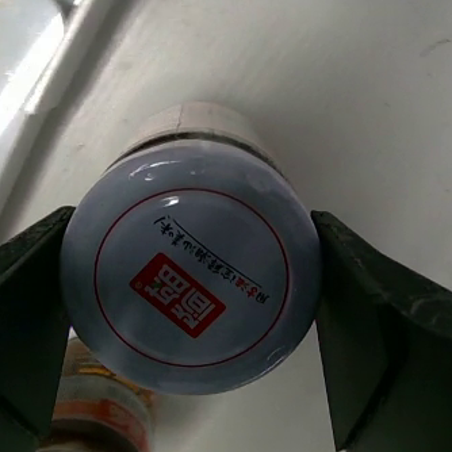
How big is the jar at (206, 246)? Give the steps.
Real size ≈ 5.9 cm
Edge pixels: (77, 333), (292, 189)
Size in the image = sqrt((292 - 77)^2 + (333 - 189)^2) = 259 px
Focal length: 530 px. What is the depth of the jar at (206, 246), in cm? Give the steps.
Distance from the camera = focal length * real size / size in the image = 530 * 5.9 / 259 = 12.1 cm
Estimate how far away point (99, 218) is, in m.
0.116
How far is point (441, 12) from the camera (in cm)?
24.5
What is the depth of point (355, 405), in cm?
9.6
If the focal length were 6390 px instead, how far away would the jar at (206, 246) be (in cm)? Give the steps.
Distance from the camera = focal length * real size / size in the image = 6390 * 5.9 / 259 = 145.6 cm
